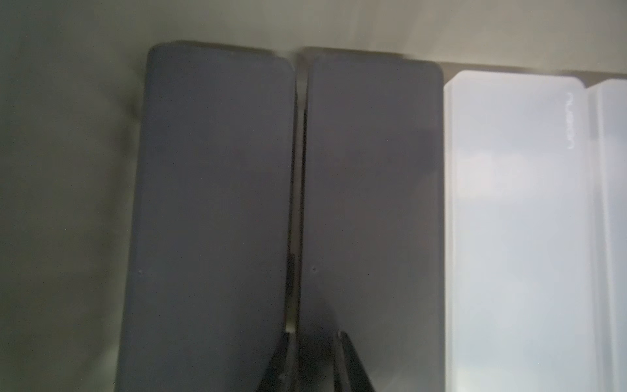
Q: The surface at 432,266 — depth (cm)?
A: ~9.7 cm
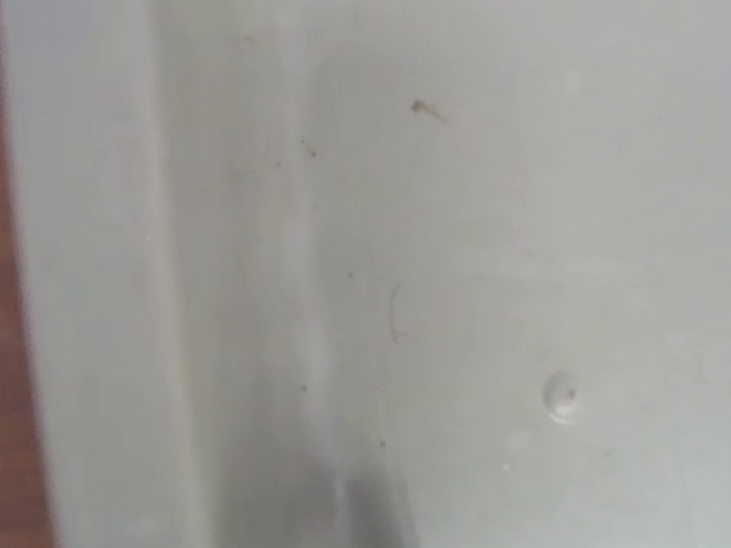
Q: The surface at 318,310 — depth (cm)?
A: ~10.7 cm
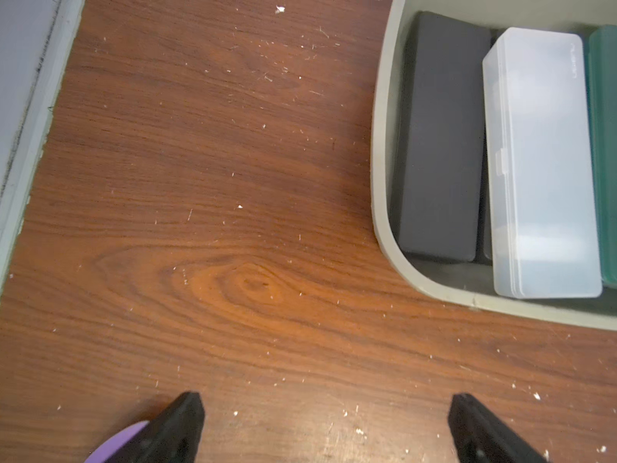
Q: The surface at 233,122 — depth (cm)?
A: ~25.0 cm
